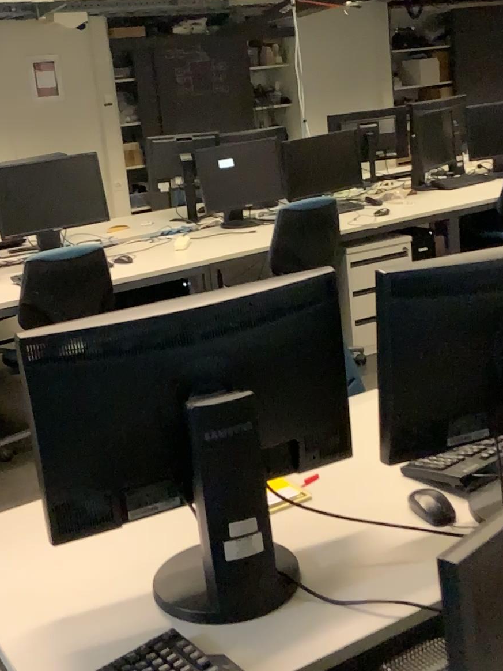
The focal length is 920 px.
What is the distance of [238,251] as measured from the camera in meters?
4.63

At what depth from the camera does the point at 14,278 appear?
161 inches

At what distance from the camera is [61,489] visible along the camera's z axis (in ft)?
4.87

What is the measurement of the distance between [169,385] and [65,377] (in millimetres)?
167

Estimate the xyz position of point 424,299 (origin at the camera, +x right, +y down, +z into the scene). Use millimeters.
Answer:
(293, -61, 1557)

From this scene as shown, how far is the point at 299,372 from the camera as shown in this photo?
62.4 inches

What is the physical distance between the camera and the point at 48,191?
4492mm

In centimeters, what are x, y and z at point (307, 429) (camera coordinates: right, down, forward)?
(10, 16, 163)

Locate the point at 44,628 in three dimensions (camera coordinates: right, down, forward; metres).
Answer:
(-0.32, 0.45, 1.49)

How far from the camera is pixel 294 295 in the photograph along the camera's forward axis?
156 centimetres

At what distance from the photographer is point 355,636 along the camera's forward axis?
4.64 feet

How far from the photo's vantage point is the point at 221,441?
1.43 meters

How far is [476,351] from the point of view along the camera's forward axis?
162 cm
